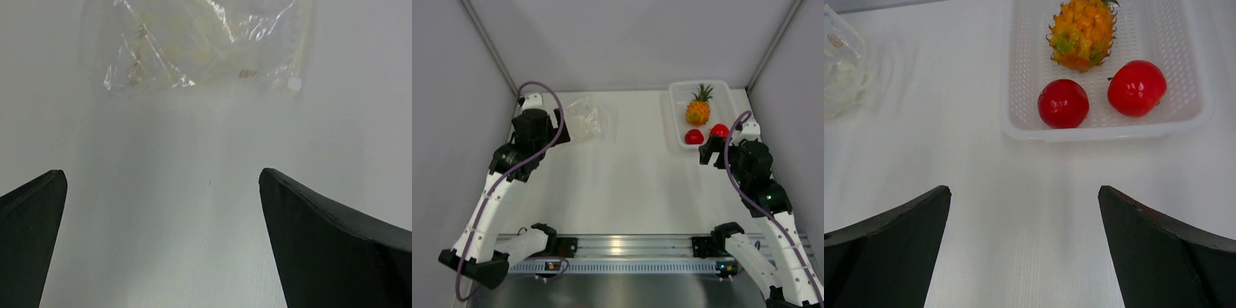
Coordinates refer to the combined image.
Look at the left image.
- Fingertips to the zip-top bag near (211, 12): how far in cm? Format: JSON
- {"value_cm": 40.0}
